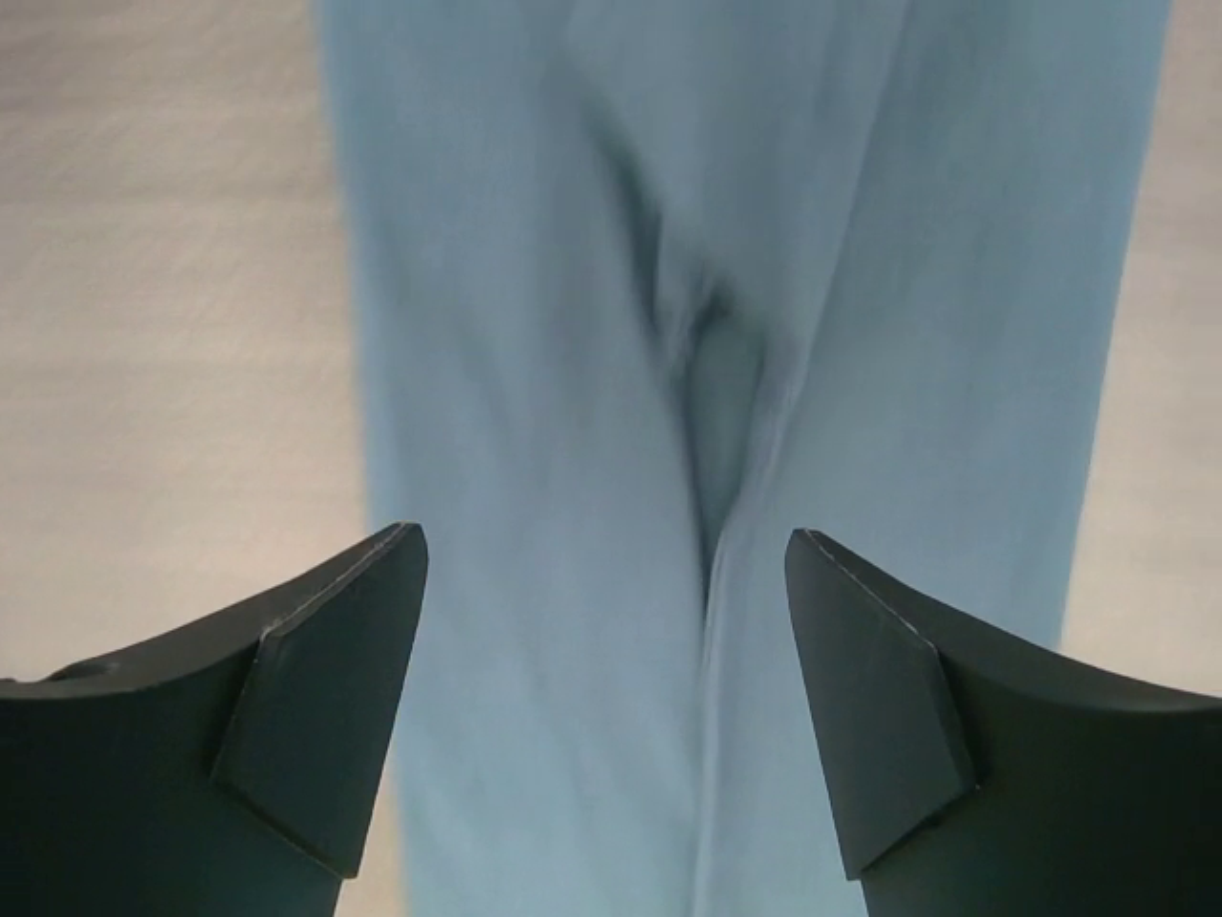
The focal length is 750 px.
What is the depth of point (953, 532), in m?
0.23
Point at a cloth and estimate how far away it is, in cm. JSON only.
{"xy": [722, 276], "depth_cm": 22.5}
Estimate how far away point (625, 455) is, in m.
0.25
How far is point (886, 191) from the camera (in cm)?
20.9
